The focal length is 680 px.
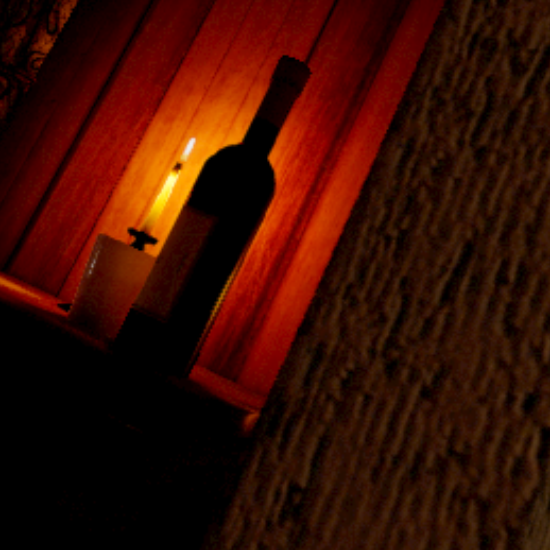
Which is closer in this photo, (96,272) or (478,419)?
(478,419)

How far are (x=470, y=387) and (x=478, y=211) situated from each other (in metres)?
0.15

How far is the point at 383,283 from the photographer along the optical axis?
572mm

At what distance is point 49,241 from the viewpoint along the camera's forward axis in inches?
61.7

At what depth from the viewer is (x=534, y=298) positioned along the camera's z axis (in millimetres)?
526

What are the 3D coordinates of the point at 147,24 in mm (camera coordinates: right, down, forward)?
(-302, -611, 1645)

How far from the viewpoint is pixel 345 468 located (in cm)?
55

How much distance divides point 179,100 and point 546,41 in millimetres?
1094

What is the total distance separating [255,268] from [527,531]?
84 cm

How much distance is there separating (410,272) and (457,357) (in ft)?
0.26

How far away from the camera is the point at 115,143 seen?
1.58 metres

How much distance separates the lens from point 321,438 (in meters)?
0.56

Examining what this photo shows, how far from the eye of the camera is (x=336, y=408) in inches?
22.0

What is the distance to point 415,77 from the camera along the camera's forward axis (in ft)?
2.01

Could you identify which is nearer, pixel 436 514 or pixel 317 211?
pixel 436 514

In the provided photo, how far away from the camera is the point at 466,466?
0.51m

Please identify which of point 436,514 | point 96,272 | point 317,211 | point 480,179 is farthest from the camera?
point 317,211

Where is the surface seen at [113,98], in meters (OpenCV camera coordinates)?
(-0.37, -0.42, 1.62)

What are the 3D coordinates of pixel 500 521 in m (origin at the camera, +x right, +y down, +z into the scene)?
(0.17, 0.18, 0.50)

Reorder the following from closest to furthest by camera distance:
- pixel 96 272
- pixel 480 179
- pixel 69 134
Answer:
pixel 480 179, pixel 96 272, pixel 69 134

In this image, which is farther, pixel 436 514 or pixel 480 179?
pixel 480 179

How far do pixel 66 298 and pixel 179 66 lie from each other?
577 mm

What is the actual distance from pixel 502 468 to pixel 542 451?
3 centimetres
